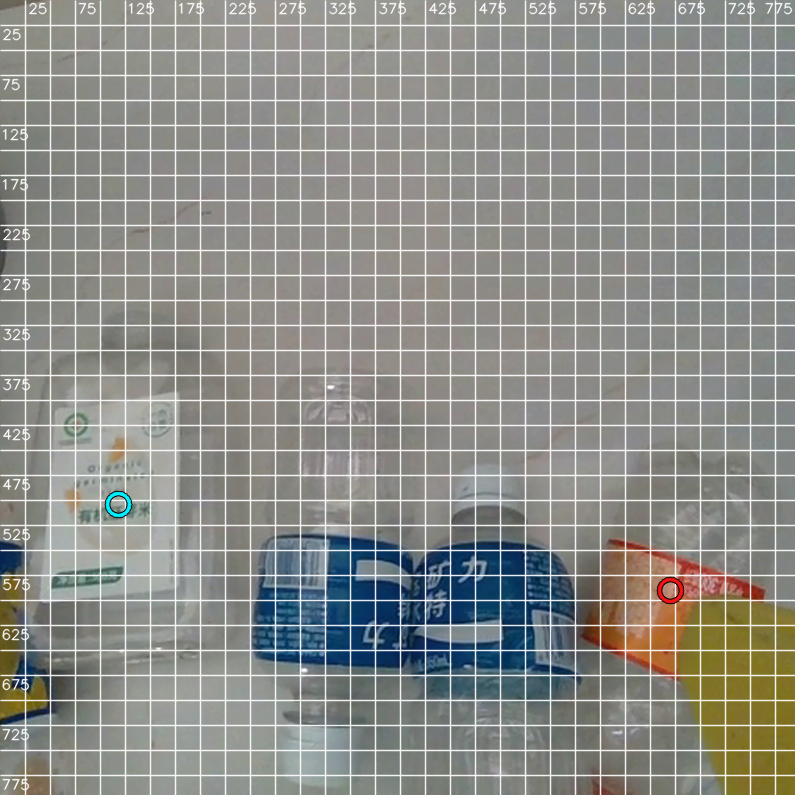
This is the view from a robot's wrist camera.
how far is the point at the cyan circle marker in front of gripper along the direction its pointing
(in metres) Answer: 0.164 m
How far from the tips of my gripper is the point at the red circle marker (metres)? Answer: 0.195 m
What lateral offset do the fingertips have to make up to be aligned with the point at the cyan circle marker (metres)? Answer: 0.096 m to the left
